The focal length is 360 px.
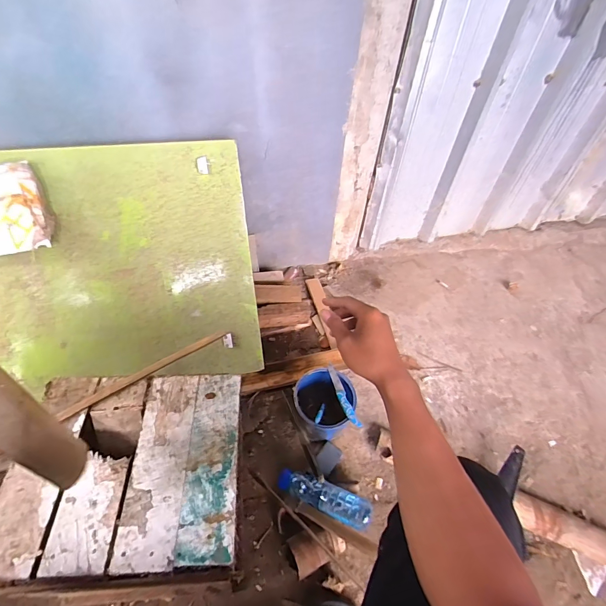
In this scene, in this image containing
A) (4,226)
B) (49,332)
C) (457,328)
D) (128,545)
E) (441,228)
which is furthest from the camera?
(441,228)

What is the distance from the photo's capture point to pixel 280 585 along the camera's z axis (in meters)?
0.745

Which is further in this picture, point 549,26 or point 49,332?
point 549,26

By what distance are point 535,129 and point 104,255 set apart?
54.80 inches

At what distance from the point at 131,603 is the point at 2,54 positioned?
1.150 meters

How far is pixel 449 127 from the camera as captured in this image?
1132 mm

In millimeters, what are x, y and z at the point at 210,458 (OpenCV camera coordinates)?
(-147, 246, 566)

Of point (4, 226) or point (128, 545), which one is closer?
point (128, 545)

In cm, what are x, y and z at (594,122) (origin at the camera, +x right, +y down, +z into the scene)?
(102.9, -63.9, 126.6)

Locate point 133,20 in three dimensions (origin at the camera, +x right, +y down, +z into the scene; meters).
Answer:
(-0.352, -0.586, 0.743)

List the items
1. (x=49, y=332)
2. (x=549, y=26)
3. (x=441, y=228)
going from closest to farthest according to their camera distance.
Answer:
(x=49, y=332), (x=549, y=26), (x=441, y=228)

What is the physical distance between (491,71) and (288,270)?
34.32 inches

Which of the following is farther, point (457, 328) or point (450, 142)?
point (457, 328)

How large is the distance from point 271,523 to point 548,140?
4.913 ft

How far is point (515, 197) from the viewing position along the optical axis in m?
1.485

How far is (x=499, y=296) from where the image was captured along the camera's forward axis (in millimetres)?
1402

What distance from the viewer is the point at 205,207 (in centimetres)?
87.7

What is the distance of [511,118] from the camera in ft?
3.809

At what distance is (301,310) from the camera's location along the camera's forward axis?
1132 millimetres

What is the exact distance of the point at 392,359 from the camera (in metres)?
0.434

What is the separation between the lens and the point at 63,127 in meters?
0.860

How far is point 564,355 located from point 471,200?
25.98 inches

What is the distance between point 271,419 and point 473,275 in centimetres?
105.2
